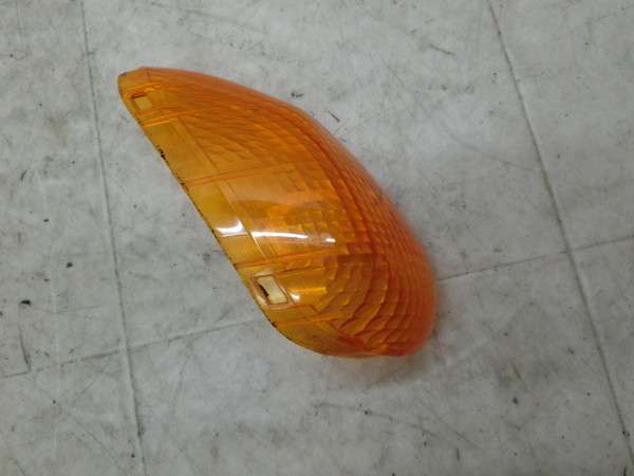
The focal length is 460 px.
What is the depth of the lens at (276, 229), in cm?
27.9
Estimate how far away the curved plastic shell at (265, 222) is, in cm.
27.9
